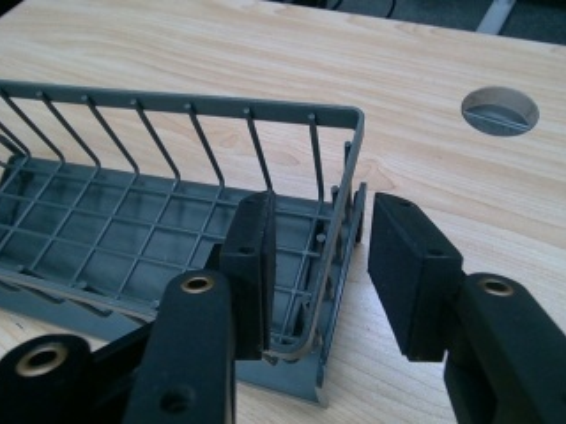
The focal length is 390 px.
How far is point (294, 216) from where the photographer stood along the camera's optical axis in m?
0.220

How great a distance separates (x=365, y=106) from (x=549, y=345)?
25.1 cm

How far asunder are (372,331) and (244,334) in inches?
5.28

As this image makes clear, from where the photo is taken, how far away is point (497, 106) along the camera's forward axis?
0.909 ft

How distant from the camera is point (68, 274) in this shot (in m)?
0.226

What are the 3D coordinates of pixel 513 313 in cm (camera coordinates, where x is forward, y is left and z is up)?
(6.2, -3.8, -1.7)

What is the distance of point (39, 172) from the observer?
0.260 m

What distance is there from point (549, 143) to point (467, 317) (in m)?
0.231

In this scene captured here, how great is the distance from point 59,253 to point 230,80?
0.620ft

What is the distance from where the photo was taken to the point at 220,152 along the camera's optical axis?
28.2 centimetres

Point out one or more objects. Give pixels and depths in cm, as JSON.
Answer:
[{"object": "basket", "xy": [121, 221], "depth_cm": 23.6}]

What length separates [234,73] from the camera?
0.332m

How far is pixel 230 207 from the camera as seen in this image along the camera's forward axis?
228 millimetres

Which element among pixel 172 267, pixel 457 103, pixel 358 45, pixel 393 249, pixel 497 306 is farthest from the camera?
pixel 358 45

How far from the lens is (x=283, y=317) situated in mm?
191

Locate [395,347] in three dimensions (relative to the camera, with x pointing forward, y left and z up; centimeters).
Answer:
(19.0, -5.6, -6.8)

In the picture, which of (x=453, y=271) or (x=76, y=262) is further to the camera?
(x=76, y=262)

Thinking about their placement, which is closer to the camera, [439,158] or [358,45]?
[439,158]
